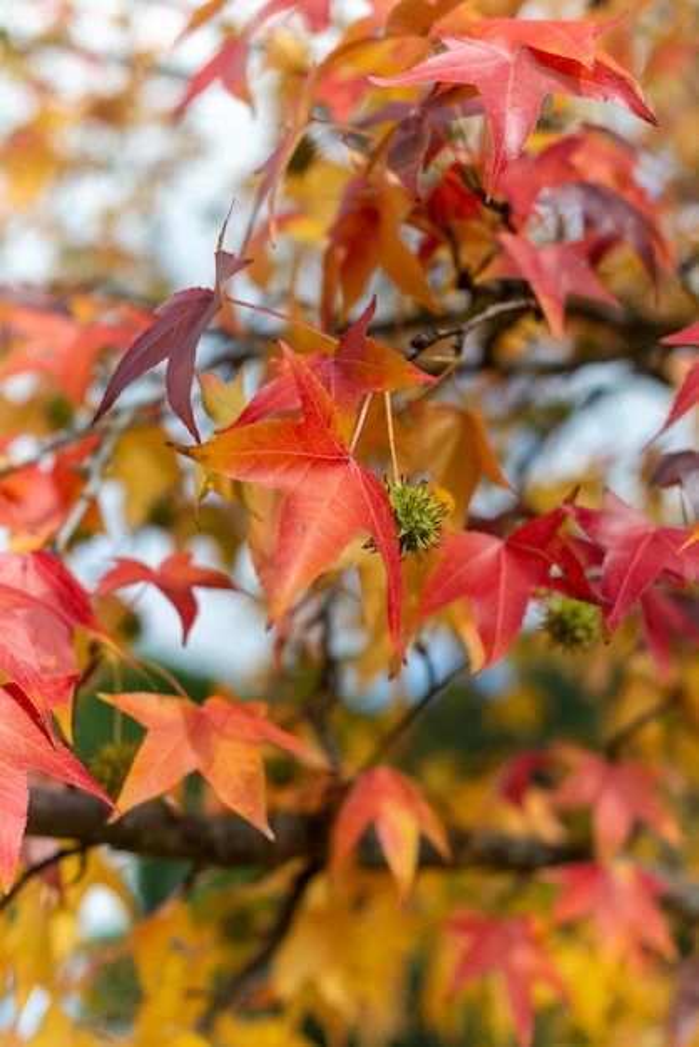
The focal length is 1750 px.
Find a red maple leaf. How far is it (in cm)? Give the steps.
Location: (311, 492)
Edge pixels: (285, 348), (402, 656)
Apparent span = √((402 − 285)² + (656 − 348)²) = 329 px
Physical span ≈ 12.7 cm
Depth = focal length × physical span ÷ apparent span = 1750 × 12.7 ÷ 329 = 67.6 cm
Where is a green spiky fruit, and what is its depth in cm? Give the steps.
Location: (417, 517)
Edge pixels: (403, 479), (425, 552)
Apparent span = √((425 − 403)² + (552 − 479)²) = 76 px
Physical span ≈ 3.2 cm
Depth = focal length × physical span ÷ apparent span = 1750 × 3.2 ÷ 76 = 73.7 cm
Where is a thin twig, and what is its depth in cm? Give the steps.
Location: (263, 952)
Edge pixels: (203, 1032), (320, 863)
Apparent span = √((320 − 203)² + (1032 − 863)²) = 206 px
Physical span ≈ 12.3 cm
Depth = focal length × physical span ÷ apparent span = 1750 × 12.3 ÷ 206 = 104.5 cm
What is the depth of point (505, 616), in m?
0.753
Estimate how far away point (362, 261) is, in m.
0.863
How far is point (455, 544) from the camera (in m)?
0.776
